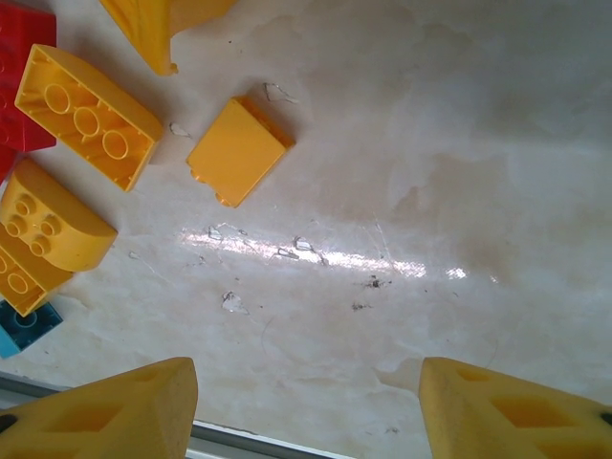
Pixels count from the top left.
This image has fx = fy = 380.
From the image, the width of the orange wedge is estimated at 4.2 cm.
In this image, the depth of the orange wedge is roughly 16.1 cm.
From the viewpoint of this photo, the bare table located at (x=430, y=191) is 16.6 cm away.
